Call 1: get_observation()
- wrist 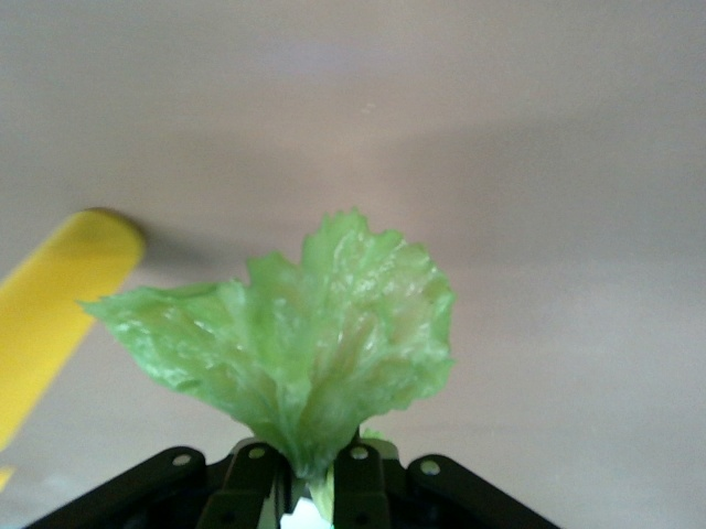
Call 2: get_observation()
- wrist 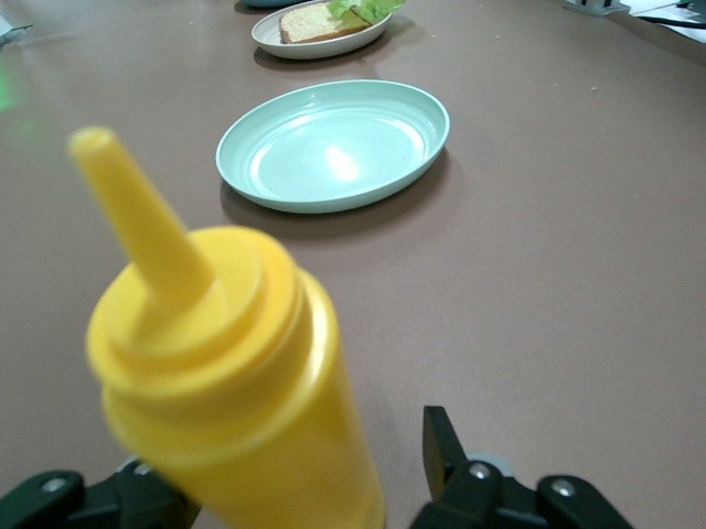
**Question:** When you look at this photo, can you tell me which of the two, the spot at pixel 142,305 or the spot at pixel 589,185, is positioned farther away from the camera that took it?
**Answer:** spot at pixel 589,185

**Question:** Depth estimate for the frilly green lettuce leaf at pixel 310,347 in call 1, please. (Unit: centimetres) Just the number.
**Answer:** 11.8

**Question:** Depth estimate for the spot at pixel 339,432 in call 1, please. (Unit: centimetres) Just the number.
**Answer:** 11.9

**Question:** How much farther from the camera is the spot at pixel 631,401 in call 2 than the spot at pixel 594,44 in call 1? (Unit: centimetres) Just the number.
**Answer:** 2.9

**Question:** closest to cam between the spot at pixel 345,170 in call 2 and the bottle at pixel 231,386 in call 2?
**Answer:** bottle at pixel 231,386 in call 2

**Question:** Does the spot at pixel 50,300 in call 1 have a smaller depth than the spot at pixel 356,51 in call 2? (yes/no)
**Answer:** yes

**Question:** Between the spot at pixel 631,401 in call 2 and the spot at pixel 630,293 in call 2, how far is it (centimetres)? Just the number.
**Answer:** 7.0

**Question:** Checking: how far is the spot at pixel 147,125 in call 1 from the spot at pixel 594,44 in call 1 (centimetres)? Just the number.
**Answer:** 20.8

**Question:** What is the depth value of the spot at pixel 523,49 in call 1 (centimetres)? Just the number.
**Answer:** 17.4

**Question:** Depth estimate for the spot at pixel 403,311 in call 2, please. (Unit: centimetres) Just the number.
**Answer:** 25.3

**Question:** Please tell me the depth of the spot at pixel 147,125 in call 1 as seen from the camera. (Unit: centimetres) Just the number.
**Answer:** 21.7

